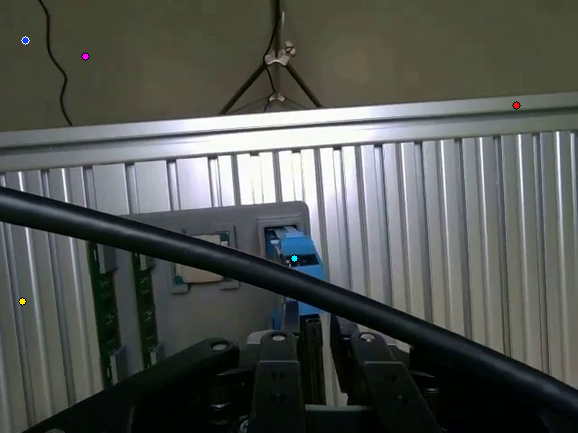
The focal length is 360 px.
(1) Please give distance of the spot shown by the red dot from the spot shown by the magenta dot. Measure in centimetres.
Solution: 124.8
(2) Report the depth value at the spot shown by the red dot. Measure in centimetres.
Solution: 34.9
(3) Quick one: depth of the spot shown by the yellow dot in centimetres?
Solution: 33.5
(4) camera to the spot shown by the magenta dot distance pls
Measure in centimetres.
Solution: 113.0
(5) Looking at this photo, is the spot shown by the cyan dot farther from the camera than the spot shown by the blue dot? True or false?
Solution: False
